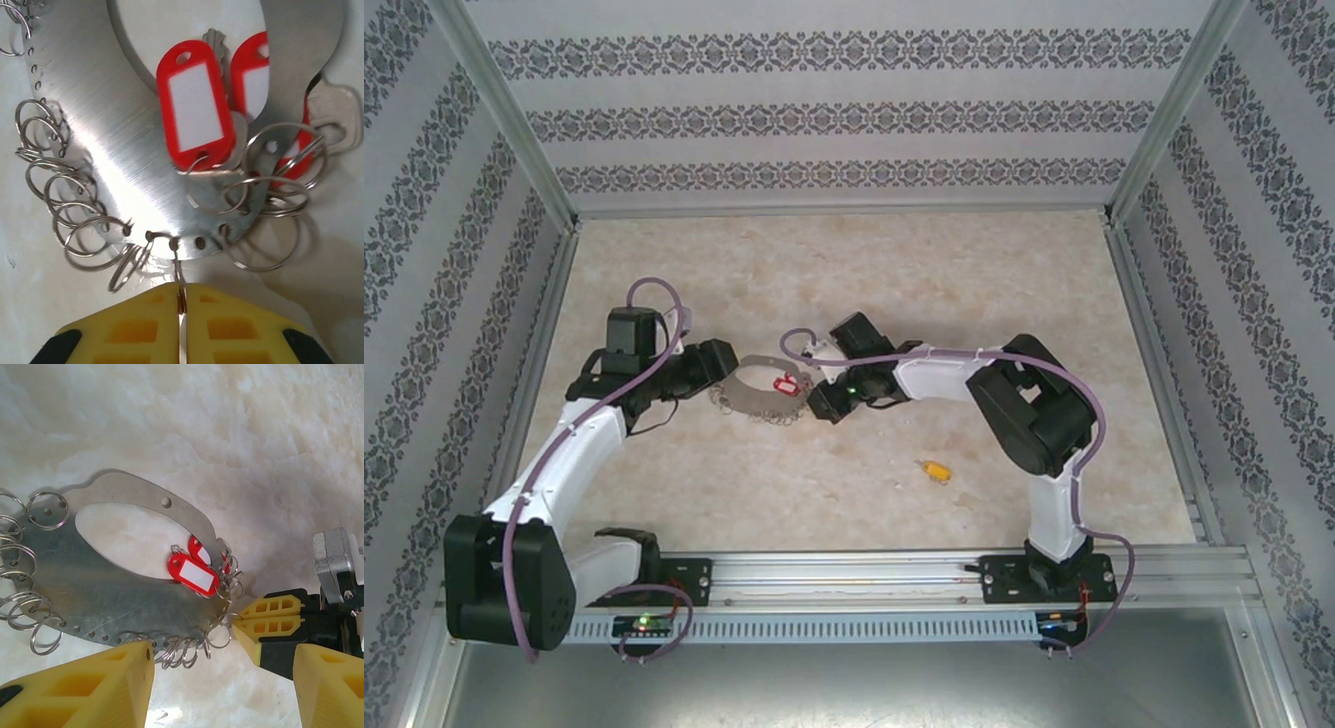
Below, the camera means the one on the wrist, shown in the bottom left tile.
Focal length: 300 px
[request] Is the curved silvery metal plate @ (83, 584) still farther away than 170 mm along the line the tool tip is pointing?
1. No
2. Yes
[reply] 1
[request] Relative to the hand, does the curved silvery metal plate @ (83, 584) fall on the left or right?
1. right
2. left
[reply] 2
